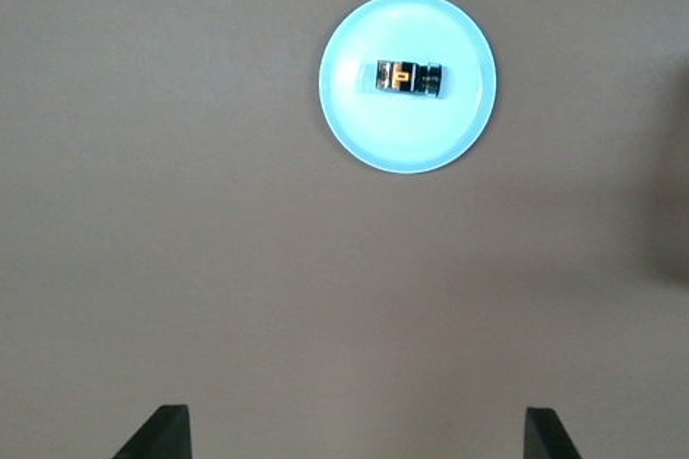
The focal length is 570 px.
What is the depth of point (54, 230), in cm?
65.5
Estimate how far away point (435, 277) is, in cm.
65.0
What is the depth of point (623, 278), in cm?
64.3
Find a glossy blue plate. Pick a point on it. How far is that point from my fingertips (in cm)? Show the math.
Where the fingertips would meet: pixel (358, 438), depth ≈ 16.4 cm
Glossy blue plate: pixel (404, 133), depth ≈ 61.5 cm
Ahead = object depth - fingertip depth = 61.5 - 16.4 = 45.1 cm
Right of the fingertips ≈ 2.2 cm
Down from the fingertips ≈ -16.0 cm
Straight-line distance = √(ahead² + right² + down²) = √(45.1² + 2.2² + (-16.0)²) = 47.9 cm
